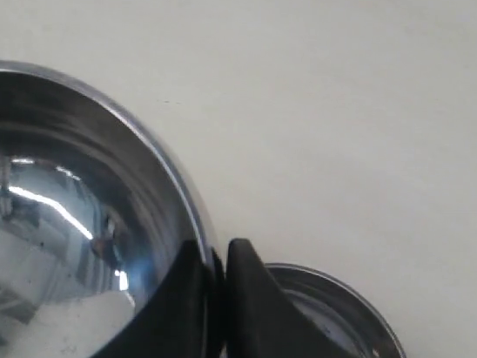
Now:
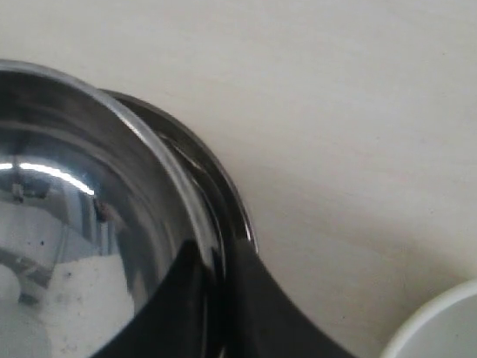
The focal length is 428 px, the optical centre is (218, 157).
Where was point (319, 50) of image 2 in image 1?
[434, 254]
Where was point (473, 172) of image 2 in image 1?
out of view
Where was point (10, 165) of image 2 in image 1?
hidden
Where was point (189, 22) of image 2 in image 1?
[339, 211]
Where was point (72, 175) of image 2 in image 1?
hidden
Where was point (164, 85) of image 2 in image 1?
[315, 254]
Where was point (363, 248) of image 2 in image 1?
out of view
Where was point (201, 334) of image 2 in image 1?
on the gripper
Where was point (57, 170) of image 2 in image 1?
hidden
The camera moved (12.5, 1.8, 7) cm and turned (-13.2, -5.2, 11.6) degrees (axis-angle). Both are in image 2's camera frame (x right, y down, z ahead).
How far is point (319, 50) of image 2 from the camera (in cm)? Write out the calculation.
Match in image 1: (434, 254)
Lens distortion: small
With the camera's turn undone = (434, 254) rotated by (13.2, 5.2, -11.6) degrees = (488, 106)
Shift in x = 488 − 319 = 169 px
Pixels from centre = 488 − 218 = 270 px
Depth = (focal length × move right − pixels from centre × move ahead) / shift = (428 × 12.5 − 270 × 7) / 169 = (5350 − 1890) / 169 = 3460 / 169 = 20.5 cm
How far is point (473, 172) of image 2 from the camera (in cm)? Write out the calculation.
Match in image 1: out of view, so can't triangulate
Estimated depth ≈ 19.8 cm
